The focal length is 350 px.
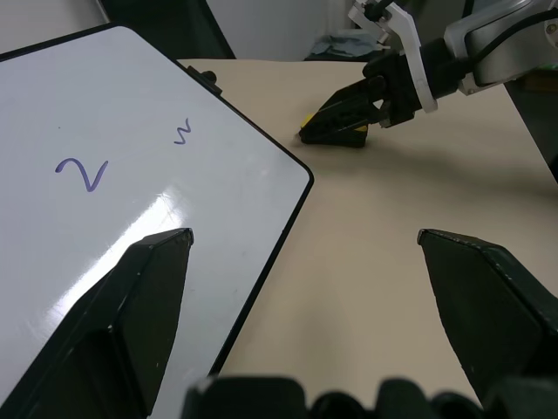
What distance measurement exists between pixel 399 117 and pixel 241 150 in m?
0.14

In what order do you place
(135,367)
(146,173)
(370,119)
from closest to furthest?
(135,367) → (146,173) → (370,119)

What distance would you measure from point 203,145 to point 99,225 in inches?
3.95

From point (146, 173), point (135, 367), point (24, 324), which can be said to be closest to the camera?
point (135, 367)

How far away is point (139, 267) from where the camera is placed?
0.226 ft

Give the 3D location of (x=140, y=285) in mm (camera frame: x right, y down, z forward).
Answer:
(-27, 14, 66)

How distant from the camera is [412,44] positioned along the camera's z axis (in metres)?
0.27

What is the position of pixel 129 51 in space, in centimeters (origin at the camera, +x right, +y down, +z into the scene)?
(-11.9, -12.8, 26.8)

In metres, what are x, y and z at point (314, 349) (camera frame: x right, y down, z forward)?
(0.019, 0.075, 0.187)

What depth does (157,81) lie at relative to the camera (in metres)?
0.27

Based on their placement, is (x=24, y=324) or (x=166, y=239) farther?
(x=24, y=324)

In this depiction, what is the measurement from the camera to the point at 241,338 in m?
0.19

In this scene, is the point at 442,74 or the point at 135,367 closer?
the point at 135,367

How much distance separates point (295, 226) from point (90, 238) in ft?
0.45

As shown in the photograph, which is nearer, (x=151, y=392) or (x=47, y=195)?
(x=151, y=392)

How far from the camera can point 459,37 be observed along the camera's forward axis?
26.2 centimetres

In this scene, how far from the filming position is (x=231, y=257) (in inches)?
8.59

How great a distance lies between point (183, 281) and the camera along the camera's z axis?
96mm

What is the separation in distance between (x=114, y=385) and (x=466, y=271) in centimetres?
7.8

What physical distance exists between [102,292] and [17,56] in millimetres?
237

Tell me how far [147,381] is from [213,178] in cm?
18.8

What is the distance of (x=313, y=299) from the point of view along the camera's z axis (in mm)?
211

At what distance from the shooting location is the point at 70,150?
0.20 meters
